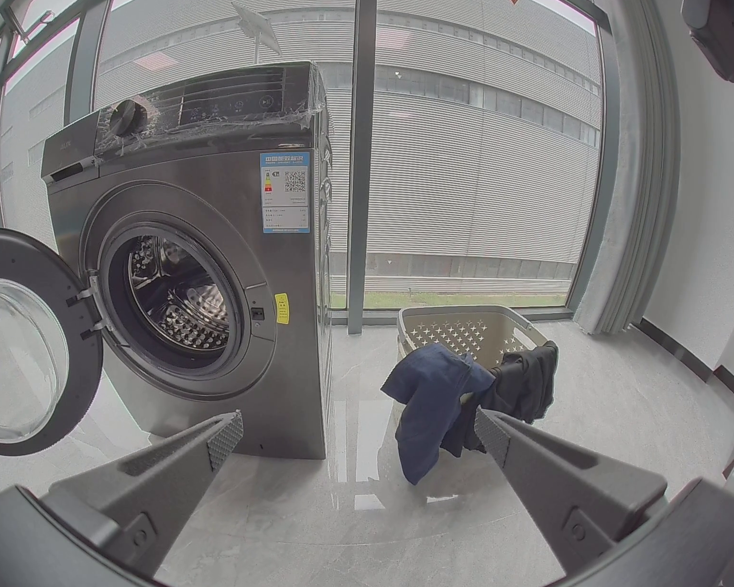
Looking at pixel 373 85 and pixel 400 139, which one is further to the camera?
pixel 400 139

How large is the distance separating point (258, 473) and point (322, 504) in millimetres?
188

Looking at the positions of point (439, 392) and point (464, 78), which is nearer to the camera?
point (439, 392)

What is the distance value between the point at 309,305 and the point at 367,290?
2.933 feet

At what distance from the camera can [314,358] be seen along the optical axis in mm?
427

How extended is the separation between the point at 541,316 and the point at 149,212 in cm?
182.2

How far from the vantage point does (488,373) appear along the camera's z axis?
1.526ft

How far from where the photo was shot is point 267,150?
282 millimetres

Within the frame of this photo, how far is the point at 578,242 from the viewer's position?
1.283 m

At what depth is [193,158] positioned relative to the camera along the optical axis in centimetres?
27.1

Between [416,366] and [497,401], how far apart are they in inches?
8.52

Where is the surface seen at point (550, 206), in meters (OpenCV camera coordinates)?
(1.036, -0.481, 1.170)

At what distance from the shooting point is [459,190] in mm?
1096

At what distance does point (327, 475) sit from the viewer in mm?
555

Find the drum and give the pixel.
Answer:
(173, 297)

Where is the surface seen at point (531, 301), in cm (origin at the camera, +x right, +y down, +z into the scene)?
(105.5, 5.2, 142.7)

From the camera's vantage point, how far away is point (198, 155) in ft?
0.887

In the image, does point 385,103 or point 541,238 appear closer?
point 385,103
